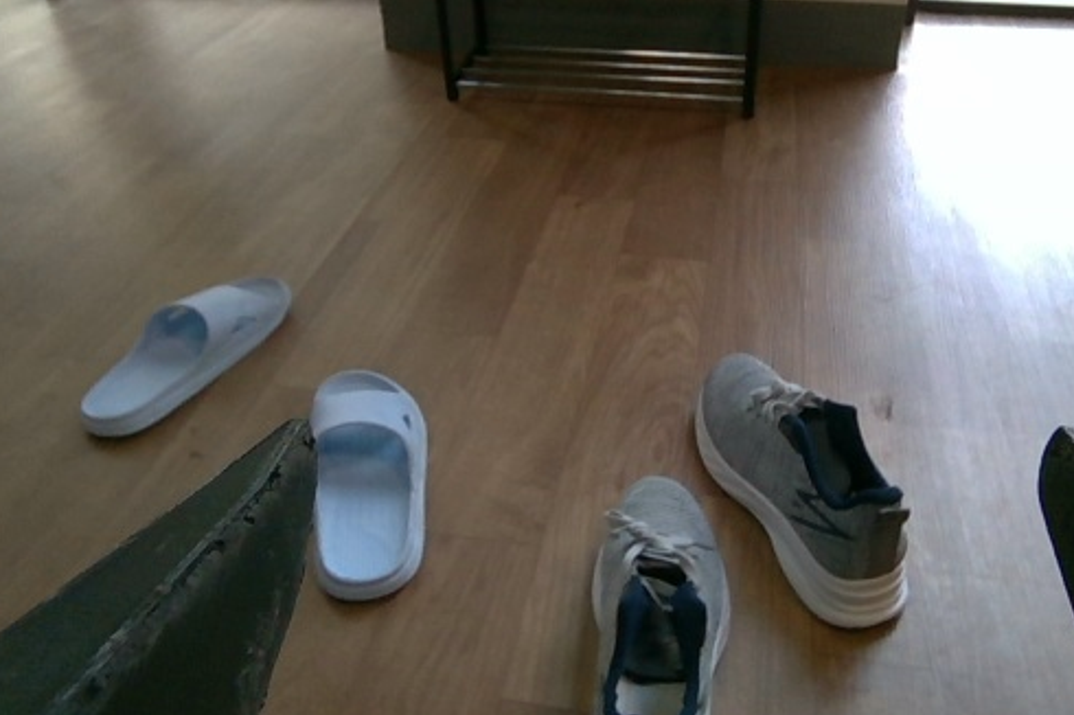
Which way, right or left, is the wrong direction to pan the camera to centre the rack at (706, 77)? left
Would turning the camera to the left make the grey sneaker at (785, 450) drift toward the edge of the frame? yes
